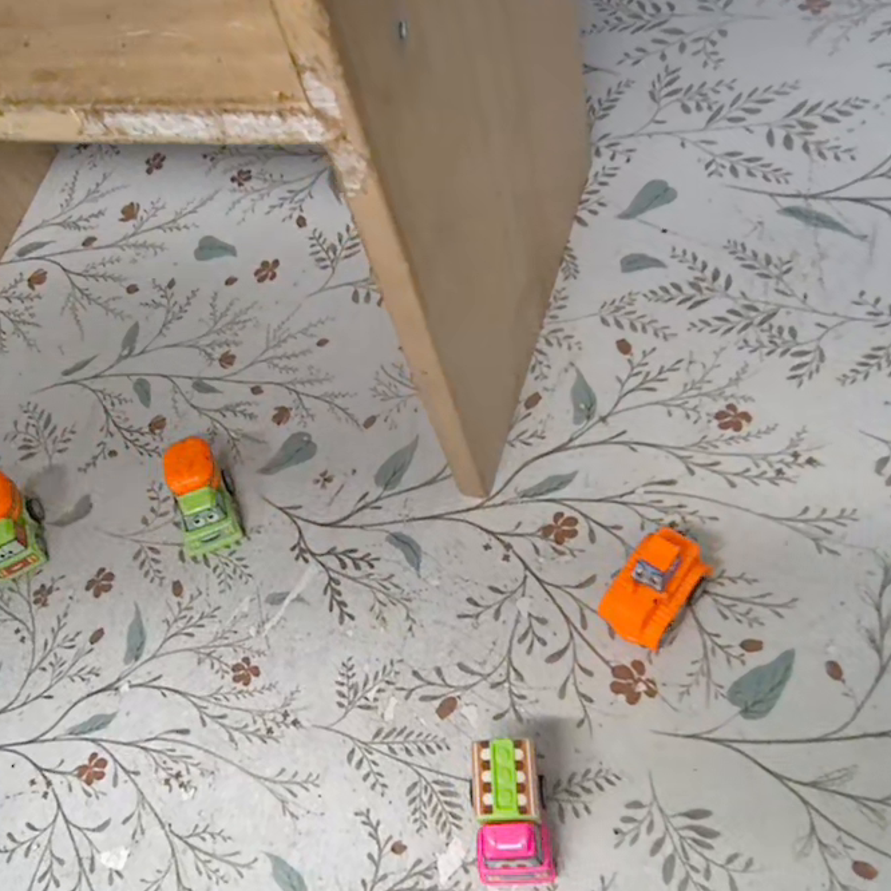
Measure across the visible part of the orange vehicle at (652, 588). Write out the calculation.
Physical span ~ 4.5 cm
Edges: (621, 636), (687, 538)
Span in the image = sqrt((687 - 621)**2 + (636 - 538)**2) = 118 px
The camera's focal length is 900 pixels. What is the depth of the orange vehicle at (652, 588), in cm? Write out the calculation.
Distance from the camera = focal length * physical span / span in the image = 900 * 4.5 / 118 = 34.3 cm
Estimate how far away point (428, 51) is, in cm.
28.2
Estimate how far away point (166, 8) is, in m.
0.294
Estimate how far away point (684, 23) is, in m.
0.514
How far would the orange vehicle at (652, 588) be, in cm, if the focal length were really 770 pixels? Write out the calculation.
Distance from the camera = focal length * physical span / span in the image = 770 * 4.5 / 118 = 29.4 cm
